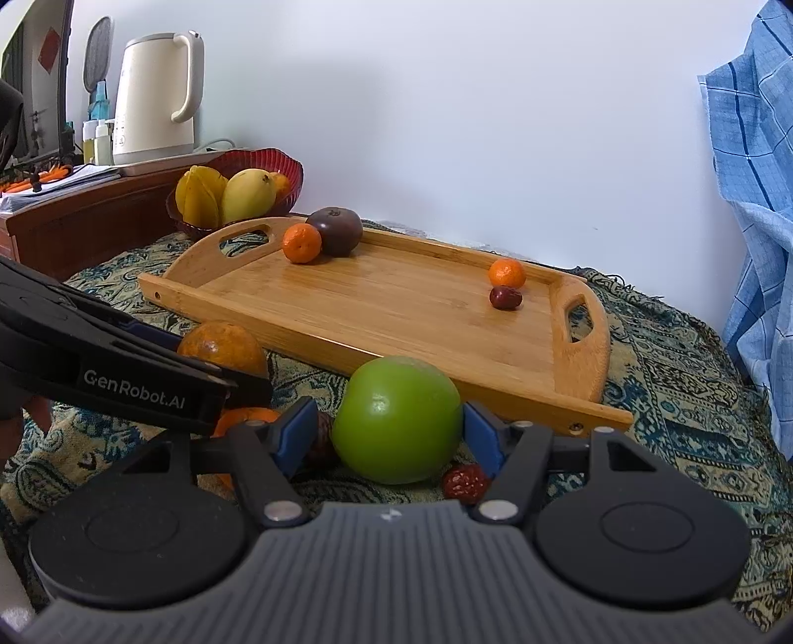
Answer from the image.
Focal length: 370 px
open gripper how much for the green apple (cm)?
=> about 4.5 cm
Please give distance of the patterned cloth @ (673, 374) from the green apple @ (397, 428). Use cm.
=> about 29.0 cm
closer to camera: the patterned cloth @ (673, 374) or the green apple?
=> the green apple
